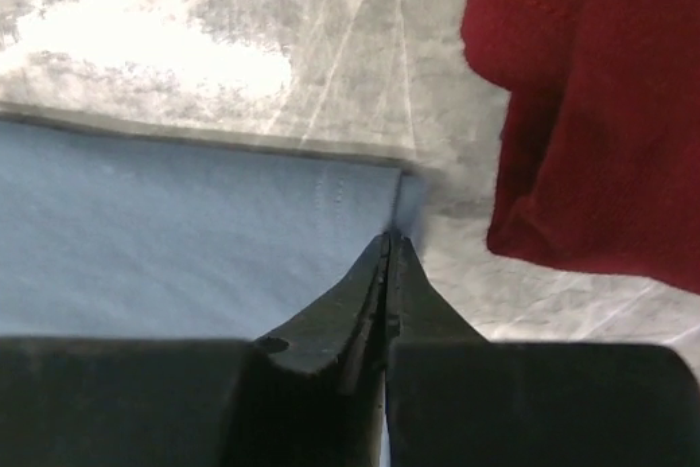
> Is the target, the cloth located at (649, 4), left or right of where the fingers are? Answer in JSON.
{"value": "right"}
